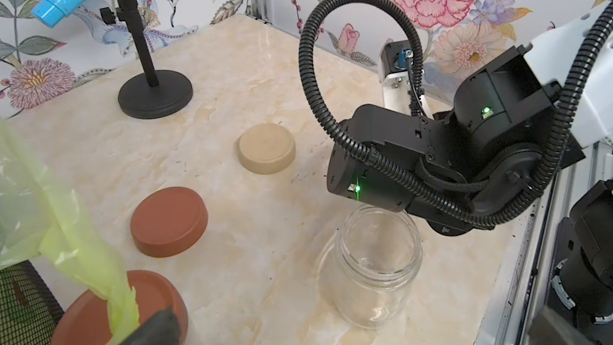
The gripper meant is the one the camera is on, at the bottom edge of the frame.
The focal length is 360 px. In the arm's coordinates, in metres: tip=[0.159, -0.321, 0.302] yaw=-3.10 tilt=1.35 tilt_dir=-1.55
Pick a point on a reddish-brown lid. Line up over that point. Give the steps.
Reddish-brown lid: at (170, 215)
Spot straight below the gripper: below the image
Offset right in the image ≈ -0.194 m
Offset up in the image ≈ 0.226 m
Image right, in the arm's axes = (cos(yaw), sin(yaw)) = (cos(-3.10), sin(-3.10)) = (-0.999, -0.042)
Image up, in the arm's axes = (-sin(yaw), cos(yaw)) = (0.042, -0.999)
Move = offset right × image right + offset up × image up = -0.194 × (-0.999, -0.042) + 0.226 × (0.042, -0.999) = (0.203, -0.218) m
Target = tip + move = (0.159, -0.321) + (0.203, -0.218) = (0.362, -0.539) m
Length of the move = √(0.203² + (-0.218)²) = 0.298 m
Already lined up (within 0.02 m)? 0.298 ≥ 0.02, so no
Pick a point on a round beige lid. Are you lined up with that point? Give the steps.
Round beige lid: at (265, 146)
Spot straight below the gripper: below the image
Offset right in the image ≈ -0.103 m
Offset up in the image ≈ 0.348 m
Image right, in the arm's axes = (cos(yaw), sin(yaw)) = (cos(-3.10), sin(-3.10)) = (-0.999, -0.042)
Image up, in the arm's axes = (-sin(yaw), cos(yaw)) = (0.042, -0.999)
Move = offset right × image right + offset up × image up = -0.103 × (-0.999, -0.042) + 0.348 × (0.042, -0.999) = (0.118, -0.343) m
Target = tip + move = (0.159, -0.321) + (0.118, -0.343) = (0.277, -0.664) m
Length of the move = √(0.118² + (-0.343)²) = 0.363 m
Lined up (within 0.02 m)? 0.363 ≥ 0.02, so no
